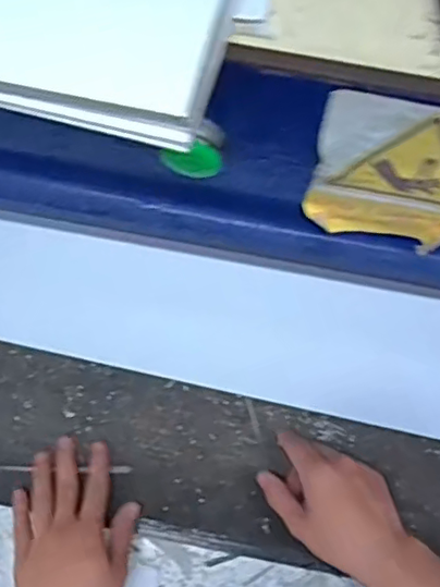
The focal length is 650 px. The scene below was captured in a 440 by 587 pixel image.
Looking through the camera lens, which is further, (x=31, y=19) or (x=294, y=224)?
(x=294, y=224)

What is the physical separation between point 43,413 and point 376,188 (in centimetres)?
38.0

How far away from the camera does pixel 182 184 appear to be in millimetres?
527

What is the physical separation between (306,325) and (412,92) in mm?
595

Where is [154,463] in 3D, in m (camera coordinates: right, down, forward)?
(-0.062, 0.163, 0.617)

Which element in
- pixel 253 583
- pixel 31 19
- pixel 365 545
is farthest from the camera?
pixel 253 583

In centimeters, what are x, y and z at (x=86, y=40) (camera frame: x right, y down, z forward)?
(-7.3, -13.9, 37.5)

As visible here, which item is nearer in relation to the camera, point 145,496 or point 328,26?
point 328,26

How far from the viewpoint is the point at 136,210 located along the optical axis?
21.84 inches

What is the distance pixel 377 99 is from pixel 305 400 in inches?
25.18

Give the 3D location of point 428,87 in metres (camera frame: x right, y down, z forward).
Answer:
(0.118, -0.115, 0.367)

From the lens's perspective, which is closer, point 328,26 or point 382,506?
point 328,26

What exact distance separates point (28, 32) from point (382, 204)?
0.268m

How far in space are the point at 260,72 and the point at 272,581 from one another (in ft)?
1.497

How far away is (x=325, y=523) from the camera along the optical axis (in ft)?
1.660

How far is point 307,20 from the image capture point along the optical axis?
39.0 centimetres

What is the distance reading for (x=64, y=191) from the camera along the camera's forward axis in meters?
0.557

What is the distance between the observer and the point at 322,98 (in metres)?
0.387

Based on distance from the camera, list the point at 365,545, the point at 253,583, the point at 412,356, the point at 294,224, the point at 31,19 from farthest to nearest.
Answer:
the point at 412,356
the point at 253,583
the point at 294,224
the point at 365,545
the point at 31,19

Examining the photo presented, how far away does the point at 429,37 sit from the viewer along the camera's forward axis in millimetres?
381

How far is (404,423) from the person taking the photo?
924 mm

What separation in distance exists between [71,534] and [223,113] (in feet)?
1.199

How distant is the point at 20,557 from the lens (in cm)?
55.9
